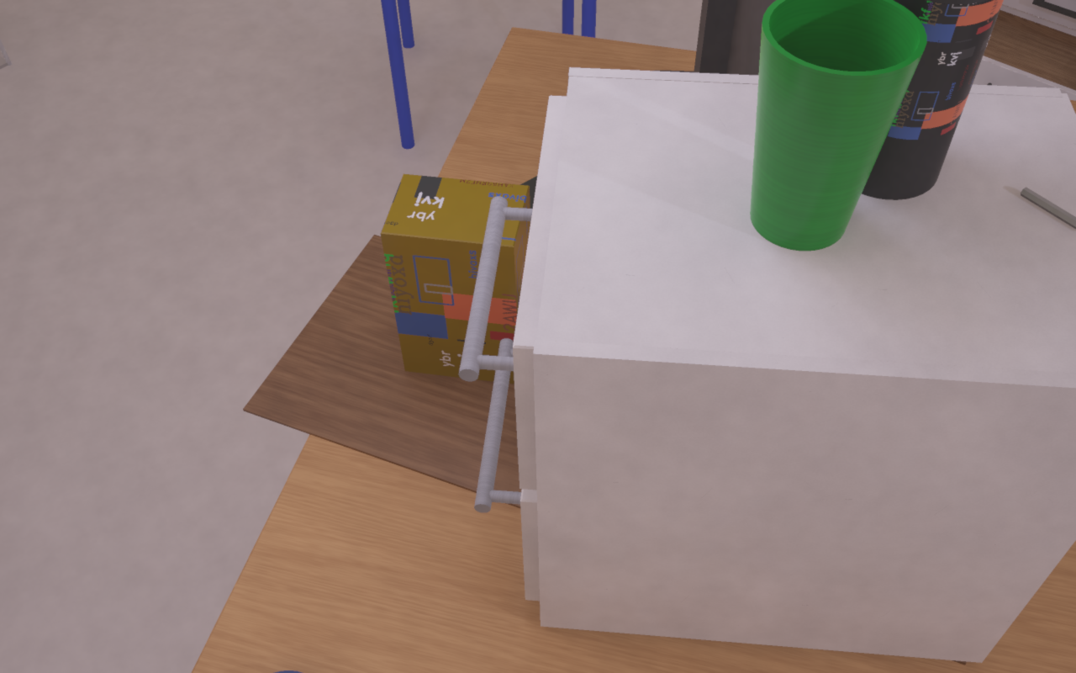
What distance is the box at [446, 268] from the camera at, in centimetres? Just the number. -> 73.3
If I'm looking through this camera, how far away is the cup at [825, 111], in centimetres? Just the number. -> 43.8
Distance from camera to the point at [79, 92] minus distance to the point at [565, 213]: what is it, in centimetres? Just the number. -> 175.3
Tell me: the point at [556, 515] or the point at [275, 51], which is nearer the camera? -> point at [556, 515]
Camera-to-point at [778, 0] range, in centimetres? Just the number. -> 46.0
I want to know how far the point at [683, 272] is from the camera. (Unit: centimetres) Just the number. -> 50.3
